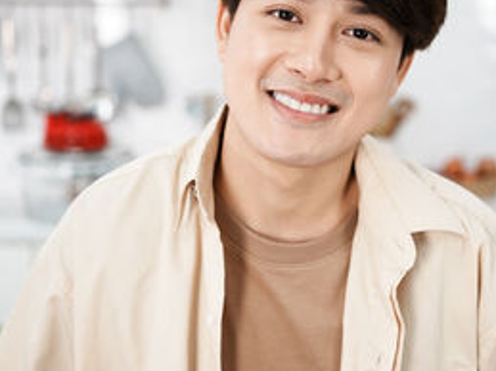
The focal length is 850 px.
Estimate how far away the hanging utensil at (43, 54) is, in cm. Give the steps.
Endpoints: (44, 10), (41, 112)
Physical span ≈ 40.0 cm
Span in the image = √((44 - 41)² + (112 - 10)²) = 102 px
Depth = focal length × physical span / span in the image = 850 × 40.0 / 102 = 333.3 cm
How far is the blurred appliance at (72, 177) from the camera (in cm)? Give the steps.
Endpoints: (18, 157), (132, 155)
Physical span ≈ 39.0 cm
Span in the image = √((132 - 18)² + (157 - 155)²) = 114 px
Depth = focal length × physical span / span in the image = 850 × 39.0 / 114 = 290.8 cm
